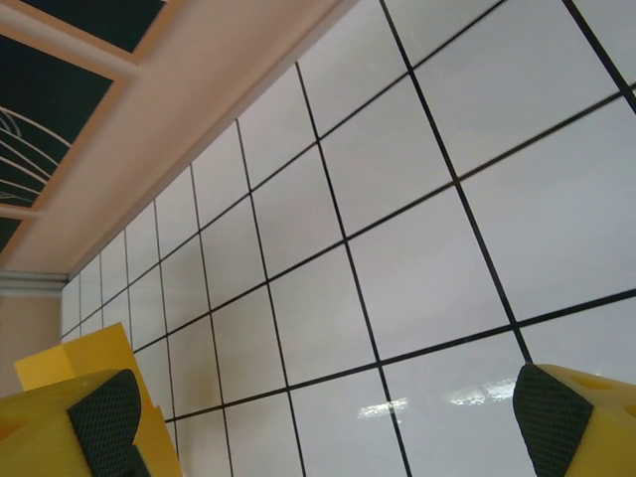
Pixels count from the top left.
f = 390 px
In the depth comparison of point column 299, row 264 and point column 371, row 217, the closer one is point column 371, row 217.
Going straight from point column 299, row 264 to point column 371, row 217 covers 0.086 m.
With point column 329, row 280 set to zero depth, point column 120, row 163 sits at 0.209 m.
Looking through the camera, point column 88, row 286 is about 0.695 m away.
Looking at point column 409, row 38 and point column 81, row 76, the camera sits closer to point column 409, row 38.
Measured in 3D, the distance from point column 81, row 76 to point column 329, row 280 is 0.336 m.
